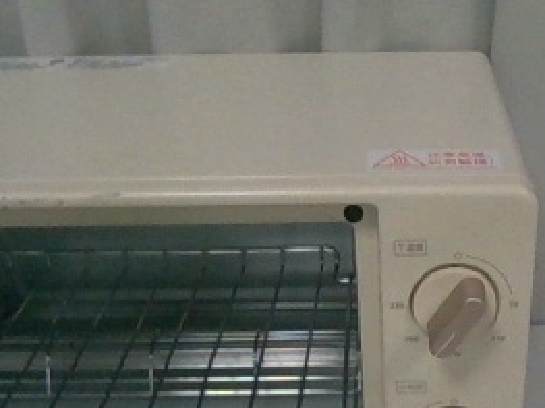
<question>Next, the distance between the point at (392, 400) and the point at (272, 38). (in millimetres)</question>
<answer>235 mm</answer>
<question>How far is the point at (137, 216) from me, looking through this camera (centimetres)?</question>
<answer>34 cm</answer>
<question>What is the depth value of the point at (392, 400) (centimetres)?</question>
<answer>36 cm</answer>
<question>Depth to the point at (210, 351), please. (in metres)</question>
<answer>0.50 m</answer>
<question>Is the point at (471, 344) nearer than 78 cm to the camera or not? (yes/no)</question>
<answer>yes</answer>
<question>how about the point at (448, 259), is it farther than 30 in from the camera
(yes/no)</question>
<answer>no</answer>
